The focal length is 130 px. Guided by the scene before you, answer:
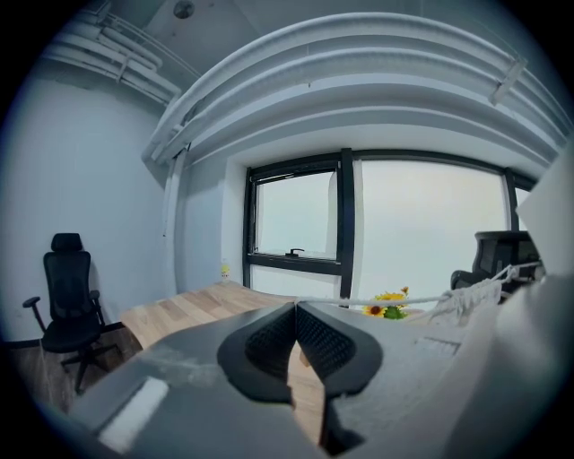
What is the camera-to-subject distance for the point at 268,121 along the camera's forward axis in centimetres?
86.7

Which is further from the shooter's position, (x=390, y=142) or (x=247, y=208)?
(x=247, y=208)

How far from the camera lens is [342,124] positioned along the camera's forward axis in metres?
0.656

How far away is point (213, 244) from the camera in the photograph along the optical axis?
106.2 cm

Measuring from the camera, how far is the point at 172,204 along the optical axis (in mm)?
1110

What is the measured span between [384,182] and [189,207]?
72.58 inches

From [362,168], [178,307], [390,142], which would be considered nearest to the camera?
[178,307]

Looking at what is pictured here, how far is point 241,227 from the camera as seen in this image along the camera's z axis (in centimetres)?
122.9

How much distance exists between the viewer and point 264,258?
1.206 meters

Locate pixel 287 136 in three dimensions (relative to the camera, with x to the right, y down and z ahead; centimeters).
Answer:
(-1.7, -64.8, 80.4)

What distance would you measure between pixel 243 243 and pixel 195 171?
99.4 cm

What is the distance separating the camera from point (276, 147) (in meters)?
0.925

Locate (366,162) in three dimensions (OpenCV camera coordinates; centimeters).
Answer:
(58.6, -53.6, 89.2)

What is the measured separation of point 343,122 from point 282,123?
1.396ft

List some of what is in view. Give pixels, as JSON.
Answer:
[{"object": "bag", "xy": [471, 297]}, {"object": "cord", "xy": [398, 299]}]

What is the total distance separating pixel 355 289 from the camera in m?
0.926

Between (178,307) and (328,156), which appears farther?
(328,156)

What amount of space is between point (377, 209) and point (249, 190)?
1117 millimetres
